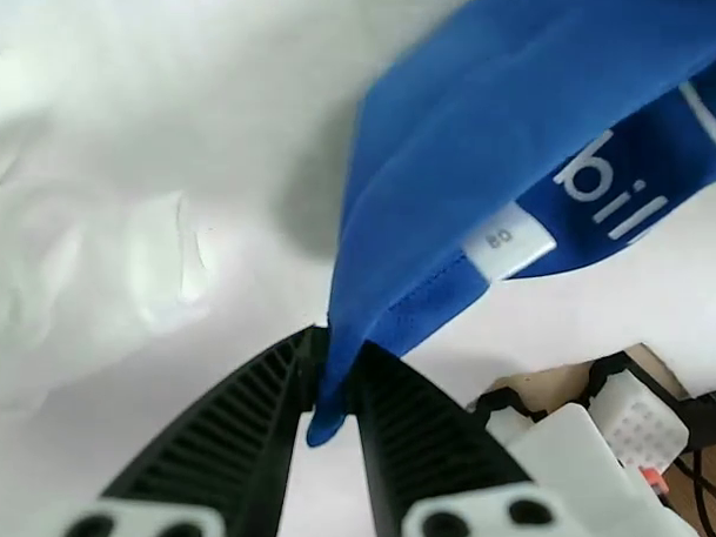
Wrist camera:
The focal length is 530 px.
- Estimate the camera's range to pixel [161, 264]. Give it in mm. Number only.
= 173
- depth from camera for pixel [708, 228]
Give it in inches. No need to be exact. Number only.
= 8
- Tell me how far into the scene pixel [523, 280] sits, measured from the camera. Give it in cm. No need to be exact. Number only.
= 21
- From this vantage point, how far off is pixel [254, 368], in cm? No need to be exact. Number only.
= 11
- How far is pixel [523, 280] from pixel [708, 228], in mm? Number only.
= 75
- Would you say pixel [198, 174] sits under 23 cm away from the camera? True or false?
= True
